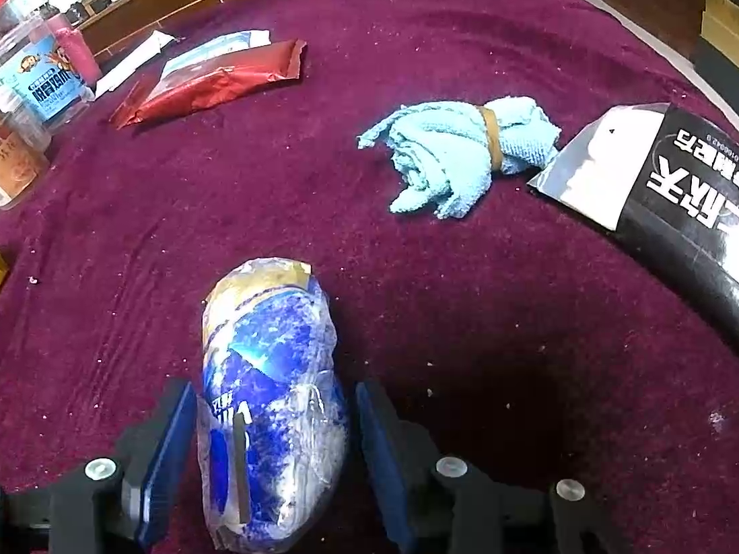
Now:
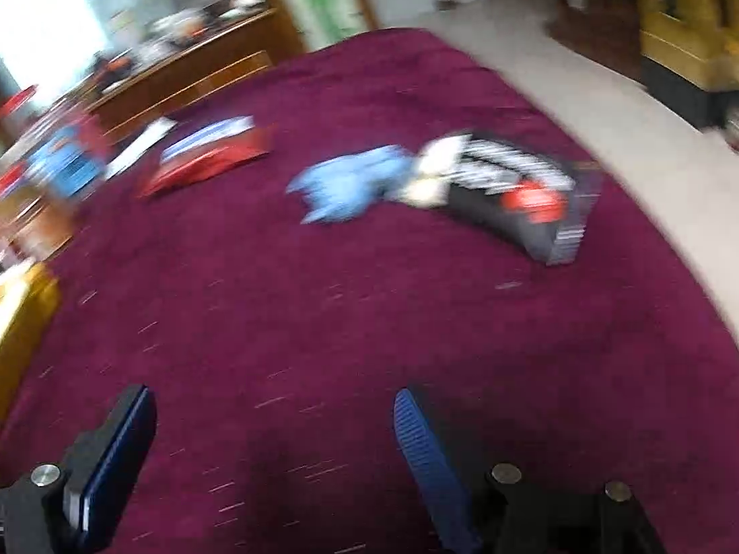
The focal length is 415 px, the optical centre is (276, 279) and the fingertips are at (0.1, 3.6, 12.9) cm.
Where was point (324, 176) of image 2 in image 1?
[419, 134]
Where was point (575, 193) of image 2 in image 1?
out of view
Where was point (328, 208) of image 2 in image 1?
[432, 192]
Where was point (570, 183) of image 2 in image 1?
out of view
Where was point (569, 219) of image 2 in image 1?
out of view
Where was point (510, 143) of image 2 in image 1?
[732, 154]
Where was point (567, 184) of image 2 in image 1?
out of view
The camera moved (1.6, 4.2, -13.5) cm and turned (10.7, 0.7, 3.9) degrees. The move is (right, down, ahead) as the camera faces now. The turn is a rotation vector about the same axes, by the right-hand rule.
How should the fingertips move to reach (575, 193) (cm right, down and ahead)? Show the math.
In image 1: out of view, so can't triangulate
Depth ~ 18.5 cm
Right of the camera ~ 16.8 cm
Down from the camera ~ -4.8 cm
From the fingertips = (right, down, depth) - fingertips = (16.8, -4.8, 18.5) - (0.1, 3.6, 12.9) = (16.7, -8.4, 5.6) cm
If I closed now, would that point be between the fingertips? no
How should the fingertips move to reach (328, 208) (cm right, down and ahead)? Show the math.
In image 1: (432, 192)
Lens distortion: small
Corrected for the turn = (432, 192) rotated by (-10.7, -0.7, -3.9) degrees = (419, 261)
Parallax in x = 419 - 328 = 91 px
Pixels from centre = 419 - 276 = 143 px
Depth = (focal length * move right - pixels from centre * move ahead) / parallax = (415 * 1.6 - 143 * (-13.5)) / 91 = (664 - (-1930.5)) / 91 = 2594.5 / 91 = 28.5 cm
Right of the camera = (x - centre x) * depth / focal length = (328 - 276) * 28.5 / 415 = 3.6 cm
Down from the camera = (y - centre y) * depth / focal length = (208 - 279) * 28.5 / 415 = -4.9 cm
From the fingertips = (right, down, depth) - fingertips = (3.6, -4.9, 28.5) - (0.1, 3.6, 12.9) = (3.5, -8.5, 15.6) cm
If I closed now, would that point be between the fingertips? no
